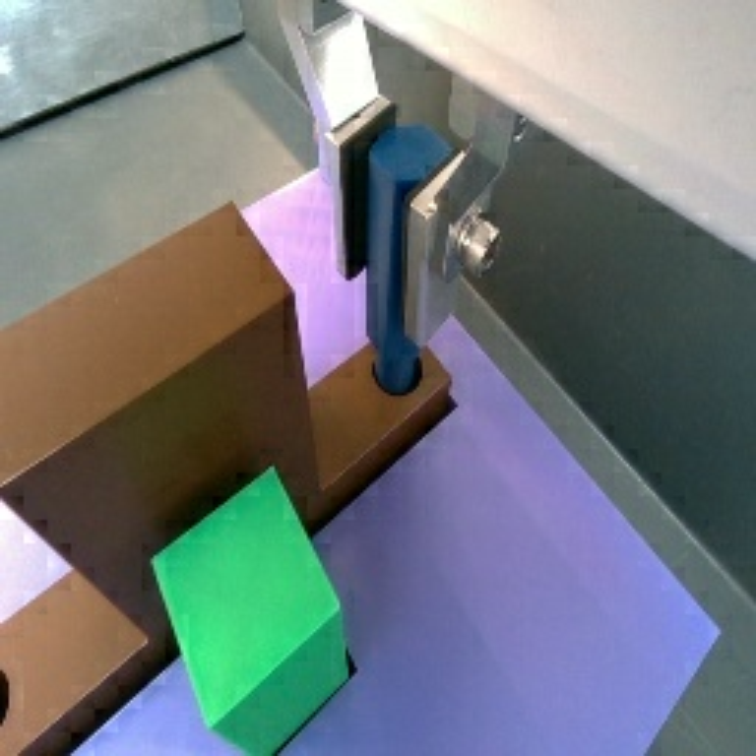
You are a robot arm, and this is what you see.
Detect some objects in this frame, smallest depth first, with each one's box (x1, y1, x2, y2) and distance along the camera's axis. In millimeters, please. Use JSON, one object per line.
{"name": "brown block with holes", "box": [0, 207, 449, 691], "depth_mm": 84}
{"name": "green block", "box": [154, 470, 348, 753], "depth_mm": 95}

